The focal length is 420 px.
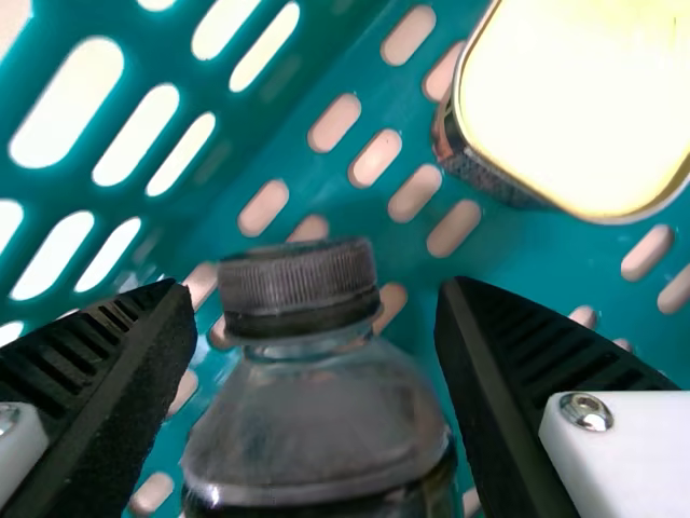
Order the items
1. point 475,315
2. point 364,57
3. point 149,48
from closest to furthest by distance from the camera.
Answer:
point 149,48 < point 475,315 < point 364,57

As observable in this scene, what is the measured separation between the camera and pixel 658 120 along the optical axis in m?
0.091

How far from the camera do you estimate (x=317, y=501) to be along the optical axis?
0.081 metres

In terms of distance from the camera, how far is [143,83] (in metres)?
0.080

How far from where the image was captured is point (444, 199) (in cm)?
14.2

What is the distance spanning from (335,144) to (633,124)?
0.083 meters

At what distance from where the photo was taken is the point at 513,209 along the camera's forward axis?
142 mm

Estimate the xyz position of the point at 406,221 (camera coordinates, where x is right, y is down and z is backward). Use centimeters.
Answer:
(2.1, -1.0, -14.3)

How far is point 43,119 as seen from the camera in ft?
0.224

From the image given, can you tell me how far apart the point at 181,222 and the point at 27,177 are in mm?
59

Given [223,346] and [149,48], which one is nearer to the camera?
[149,48]

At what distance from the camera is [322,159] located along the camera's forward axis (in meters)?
0.140

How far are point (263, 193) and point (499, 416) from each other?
100 mm

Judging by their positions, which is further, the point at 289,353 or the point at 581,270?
the point at 581,270

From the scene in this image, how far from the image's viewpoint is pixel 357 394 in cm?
9.2

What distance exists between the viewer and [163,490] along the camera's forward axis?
0.155 metres

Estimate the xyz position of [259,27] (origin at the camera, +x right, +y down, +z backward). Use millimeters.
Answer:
(-20, -51, -95)

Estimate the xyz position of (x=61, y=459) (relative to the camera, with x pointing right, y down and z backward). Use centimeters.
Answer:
(-4.3, 3.2, -6.4)

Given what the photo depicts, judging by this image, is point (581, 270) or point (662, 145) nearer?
point (662, 145)

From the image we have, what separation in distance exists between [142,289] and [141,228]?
0.056ft

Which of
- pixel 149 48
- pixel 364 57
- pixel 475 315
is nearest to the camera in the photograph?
pixel 149 48

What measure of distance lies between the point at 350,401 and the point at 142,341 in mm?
47

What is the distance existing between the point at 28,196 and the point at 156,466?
0.118 metres
